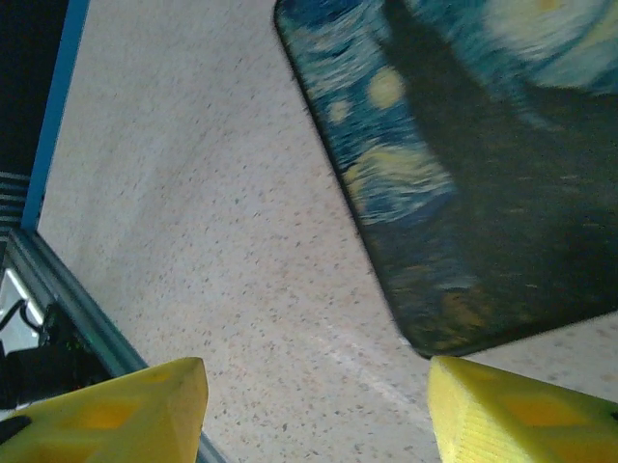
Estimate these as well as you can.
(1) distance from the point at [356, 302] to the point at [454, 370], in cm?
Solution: Around 16.4 centimeters.
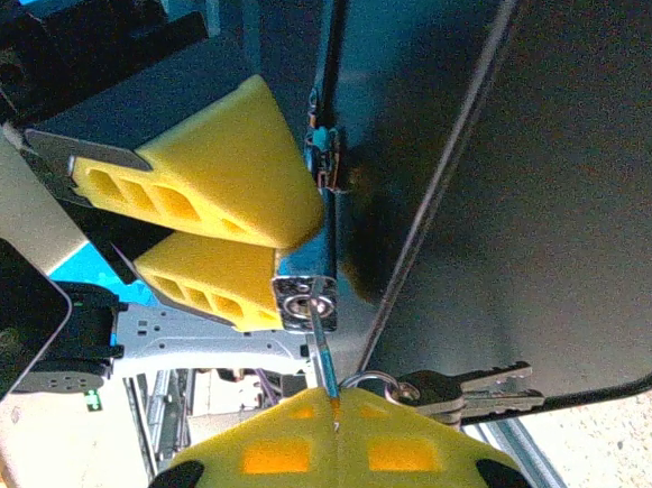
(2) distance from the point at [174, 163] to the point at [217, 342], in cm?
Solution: Around 39.5 centimeters.
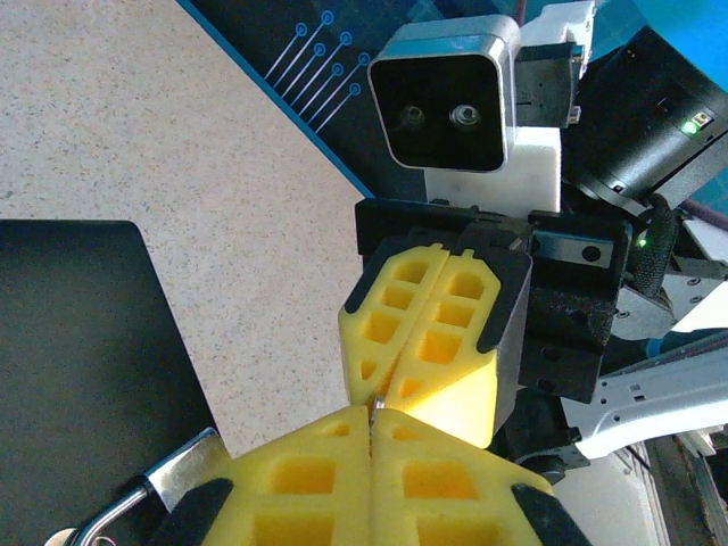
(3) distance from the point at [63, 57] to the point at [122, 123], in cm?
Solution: Around 8.2 centimeters.
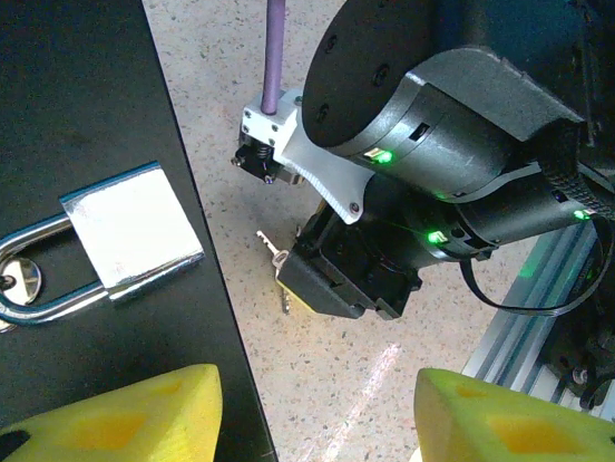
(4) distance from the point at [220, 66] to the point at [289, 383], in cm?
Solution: Around 24.4 centimeters.
